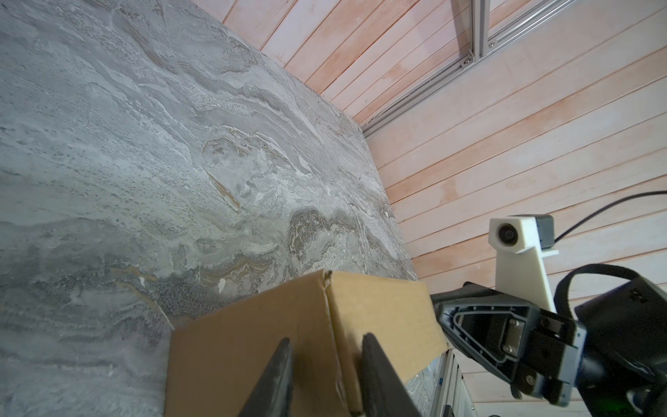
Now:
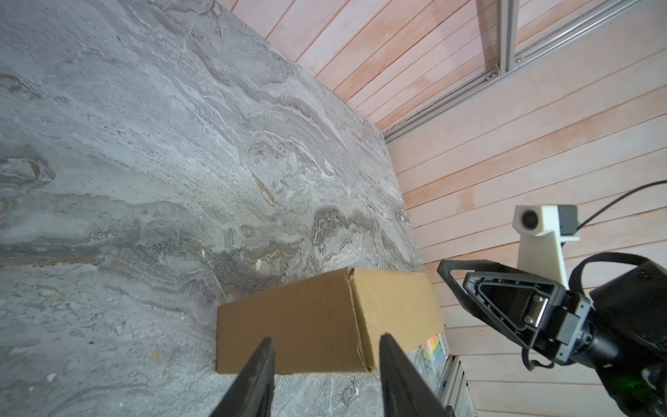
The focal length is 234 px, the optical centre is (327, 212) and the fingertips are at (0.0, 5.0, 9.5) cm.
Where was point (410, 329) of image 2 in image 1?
[406, 352]
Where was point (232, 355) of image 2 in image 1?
[179, 408]
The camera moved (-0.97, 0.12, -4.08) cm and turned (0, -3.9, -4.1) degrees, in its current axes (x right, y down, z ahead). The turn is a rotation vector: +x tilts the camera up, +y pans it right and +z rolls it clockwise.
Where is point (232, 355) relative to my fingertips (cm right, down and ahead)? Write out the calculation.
Same point in image 1: (179, 408)
Lens distortion: small
Without the rotation = (179, 408) rotated by (0, 3.9, 4.1) degrees = (188, 390)
Parallax in x = 188 - 232 = -44 px
Pixels from centre = 188 - 327 = -139 px
Depth = (focal length * move right - pixels from centre * move ahead) / parallax = (234 * (-0.97) - (-139) * (-4.08)) / (-44) = (-226.98 - 567.12) / (-44) = -794.1 / (-44) = 18.0 cm
Right of the camera: about -7.3 cm
Down from the camera: about 10.3 cm
From the fingertips = (right, down, depth) - fingertips = (-7.3, 10.3, 18.0) - (0.0, 5.0, 9.5) = (-7.3, 5.3, 8.5) cm
Between the fingers? no
